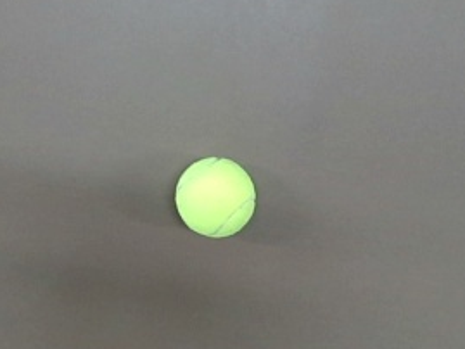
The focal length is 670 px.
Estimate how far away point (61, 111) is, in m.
0.577
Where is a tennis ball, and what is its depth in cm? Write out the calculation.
Pixel: (213, 196)
Endpoints: (173, 197), (256, 197)
Span in the image = 256 - 173 = 83 px
Physical span ≈ 6.7 cm
Distance = focal length × physical span / span in the image = 670 × 6.7 / 83 = 54.1 cm
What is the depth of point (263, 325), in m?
0.599
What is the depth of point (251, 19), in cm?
56.4
